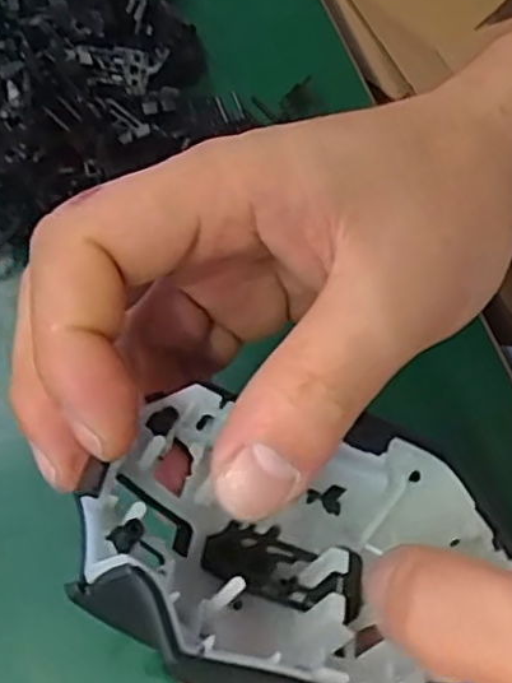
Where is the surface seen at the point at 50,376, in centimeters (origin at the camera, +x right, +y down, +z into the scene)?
(-4.3, 0.7, 17.2)

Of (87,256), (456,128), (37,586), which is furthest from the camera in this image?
(37,586)

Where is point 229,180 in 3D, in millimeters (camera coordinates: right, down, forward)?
(-6, -38, 184)

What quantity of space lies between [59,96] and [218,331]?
0.20m

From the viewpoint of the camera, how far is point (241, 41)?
0.45 m

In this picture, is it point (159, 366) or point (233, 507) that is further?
point (159, 366)

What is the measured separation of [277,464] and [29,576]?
0.507 ft

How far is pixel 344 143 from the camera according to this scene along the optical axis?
0.20 meters

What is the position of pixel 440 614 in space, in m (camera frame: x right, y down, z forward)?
(0.039, 0.057, 0.164)

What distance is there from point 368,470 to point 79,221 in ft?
0.32

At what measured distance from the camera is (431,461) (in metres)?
0.22

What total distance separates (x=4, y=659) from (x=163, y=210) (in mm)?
182

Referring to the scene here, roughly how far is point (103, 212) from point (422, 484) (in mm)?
113

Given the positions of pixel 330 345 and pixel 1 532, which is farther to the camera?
pixel 1 532

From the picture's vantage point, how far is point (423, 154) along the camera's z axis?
19.6 cm

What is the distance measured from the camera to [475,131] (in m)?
0.21

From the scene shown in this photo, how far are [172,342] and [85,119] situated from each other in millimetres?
195

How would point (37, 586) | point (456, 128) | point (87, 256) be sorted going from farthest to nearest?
point (37, 586) > point (456, 128) > point (87, 256)

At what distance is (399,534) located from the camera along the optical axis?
0.720ft

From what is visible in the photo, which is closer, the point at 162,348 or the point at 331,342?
the point at 331,342

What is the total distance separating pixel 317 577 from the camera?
0.668 feet

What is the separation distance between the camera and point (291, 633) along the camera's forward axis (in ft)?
0.66

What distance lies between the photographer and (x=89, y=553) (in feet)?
0.56
